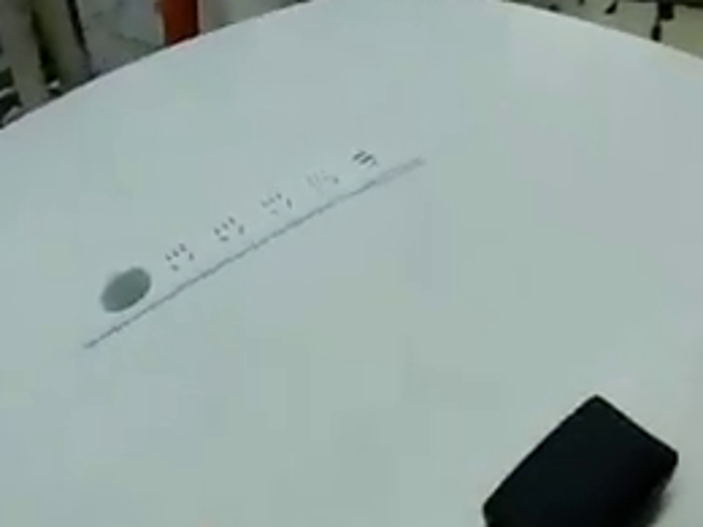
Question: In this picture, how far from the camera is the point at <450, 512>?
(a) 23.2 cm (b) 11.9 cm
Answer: (a) 23.2 cm

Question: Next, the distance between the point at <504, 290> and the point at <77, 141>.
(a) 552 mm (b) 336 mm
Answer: (a) 552 mm

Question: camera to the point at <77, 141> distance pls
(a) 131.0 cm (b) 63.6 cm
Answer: (b) 63.6 cm

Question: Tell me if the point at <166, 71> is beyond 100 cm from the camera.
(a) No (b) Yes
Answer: (a) No

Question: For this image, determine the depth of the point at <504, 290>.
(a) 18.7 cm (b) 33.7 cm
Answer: (b) 33.7 cm

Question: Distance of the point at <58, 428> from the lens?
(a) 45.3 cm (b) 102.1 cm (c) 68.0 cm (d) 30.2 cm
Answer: (d) 30.2 cm

